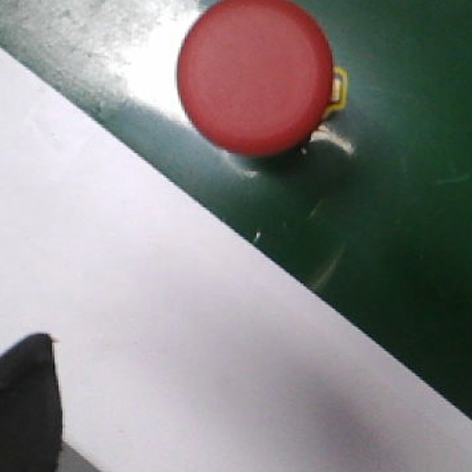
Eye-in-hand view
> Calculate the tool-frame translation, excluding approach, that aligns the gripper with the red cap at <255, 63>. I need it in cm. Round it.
left: 1 cm, then up: 5 cm
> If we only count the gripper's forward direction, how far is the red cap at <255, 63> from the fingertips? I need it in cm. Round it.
6 cm
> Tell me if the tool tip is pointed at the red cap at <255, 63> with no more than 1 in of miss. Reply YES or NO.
NO
